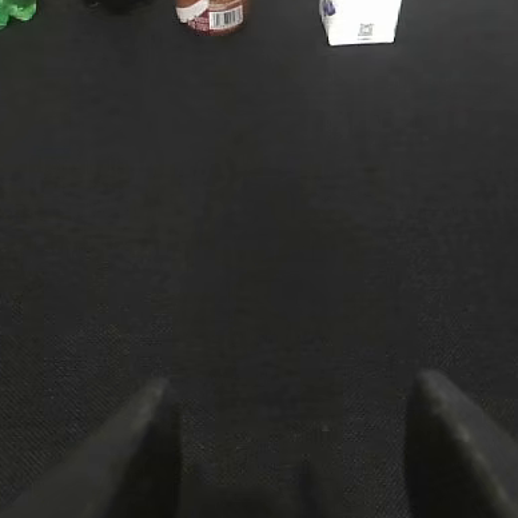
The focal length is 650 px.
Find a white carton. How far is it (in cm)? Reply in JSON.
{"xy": [362, 16], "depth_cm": 47.4}
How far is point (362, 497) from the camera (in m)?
0.280
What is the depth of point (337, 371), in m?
0.315
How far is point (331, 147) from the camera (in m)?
0.414
